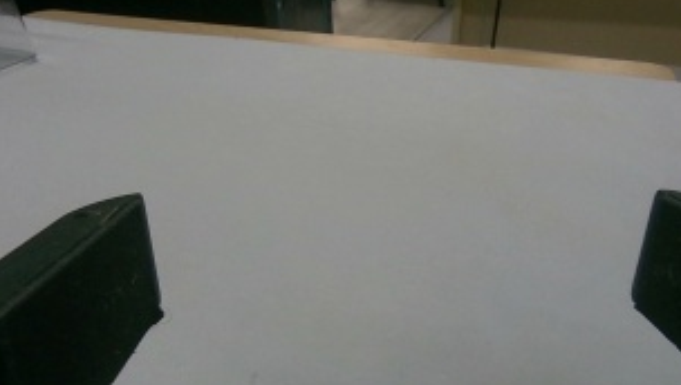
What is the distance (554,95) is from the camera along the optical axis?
0.34 metres

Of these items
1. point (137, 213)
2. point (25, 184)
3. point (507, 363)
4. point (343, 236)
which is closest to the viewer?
point (137, 213)

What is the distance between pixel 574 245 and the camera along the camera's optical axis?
209 millimetres

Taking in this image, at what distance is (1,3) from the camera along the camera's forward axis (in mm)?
426

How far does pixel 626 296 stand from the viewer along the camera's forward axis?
0.18 m

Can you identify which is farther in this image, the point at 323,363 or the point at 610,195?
the point at 610,195

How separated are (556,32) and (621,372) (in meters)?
1.50

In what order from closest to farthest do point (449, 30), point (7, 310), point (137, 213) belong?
point (7, 310) < point (137, 213) < point (449, 30)

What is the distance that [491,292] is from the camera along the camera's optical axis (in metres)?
0.19

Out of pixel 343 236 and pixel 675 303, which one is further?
pixel 343 236

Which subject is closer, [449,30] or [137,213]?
[137,213]

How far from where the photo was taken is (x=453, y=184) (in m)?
0.25

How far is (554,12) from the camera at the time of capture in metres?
1.43

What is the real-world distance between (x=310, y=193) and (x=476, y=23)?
4.755 ft

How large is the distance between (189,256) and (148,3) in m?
1.44

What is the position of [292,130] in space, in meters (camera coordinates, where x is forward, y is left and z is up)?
(0.323, 0.031, 0.040)

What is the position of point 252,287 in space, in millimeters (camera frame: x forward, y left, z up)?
(204, 37, -40)

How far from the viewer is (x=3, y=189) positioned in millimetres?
286

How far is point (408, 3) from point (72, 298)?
364.3cm

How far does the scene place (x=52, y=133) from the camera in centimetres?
34.4

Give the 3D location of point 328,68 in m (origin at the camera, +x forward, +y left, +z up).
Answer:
(0.418, 0.010, 0.104)

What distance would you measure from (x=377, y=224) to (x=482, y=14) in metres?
1.46

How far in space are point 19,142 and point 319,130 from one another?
20.3 cm
